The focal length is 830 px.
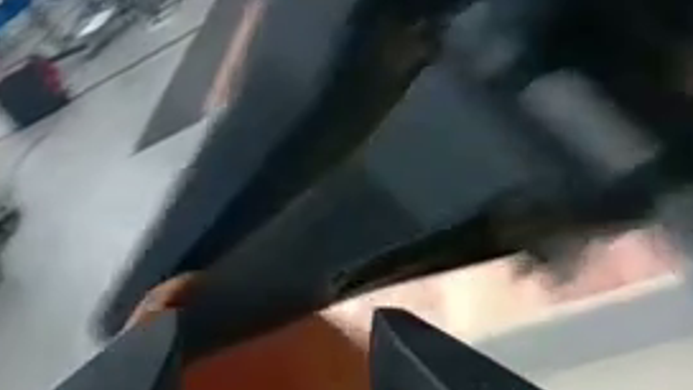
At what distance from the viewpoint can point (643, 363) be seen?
39.5 centimetres

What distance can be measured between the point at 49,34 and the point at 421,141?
5.690m

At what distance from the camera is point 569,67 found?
0.121 m

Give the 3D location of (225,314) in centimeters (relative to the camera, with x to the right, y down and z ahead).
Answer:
(-2.0, 1.9, 13.3)

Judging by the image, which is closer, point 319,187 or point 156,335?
point 156,335

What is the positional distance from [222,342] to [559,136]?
0.203 ft

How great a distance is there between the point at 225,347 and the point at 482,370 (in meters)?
0.060

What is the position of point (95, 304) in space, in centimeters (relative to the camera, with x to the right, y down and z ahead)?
(-89.6, 39.1, 284.4)

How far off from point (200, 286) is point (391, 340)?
0.151 feet

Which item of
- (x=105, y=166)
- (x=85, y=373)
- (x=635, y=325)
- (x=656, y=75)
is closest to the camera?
(x=85, y=373)

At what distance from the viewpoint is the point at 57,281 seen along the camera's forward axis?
10.496 ft

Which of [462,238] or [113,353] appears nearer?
[113,353]

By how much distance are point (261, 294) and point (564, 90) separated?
0.054 m

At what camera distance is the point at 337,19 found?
5.00 inches

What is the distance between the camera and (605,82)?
12.1 centimetres

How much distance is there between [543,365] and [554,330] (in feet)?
0.061

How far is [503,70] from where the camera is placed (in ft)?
0.396

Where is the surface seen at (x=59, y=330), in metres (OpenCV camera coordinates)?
(-1.031, 0.487, 2.846)

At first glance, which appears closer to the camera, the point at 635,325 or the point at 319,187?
the point at 319,187

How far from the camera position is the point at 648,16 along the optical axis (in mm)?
119

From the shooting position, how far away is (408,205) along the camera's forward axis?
0.125 metres

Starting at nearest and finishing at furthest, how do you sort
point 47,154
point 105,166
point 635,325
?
point 635,325, point 105,166, point 47,154

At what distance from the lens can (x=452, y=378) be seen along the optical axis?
0.282ft
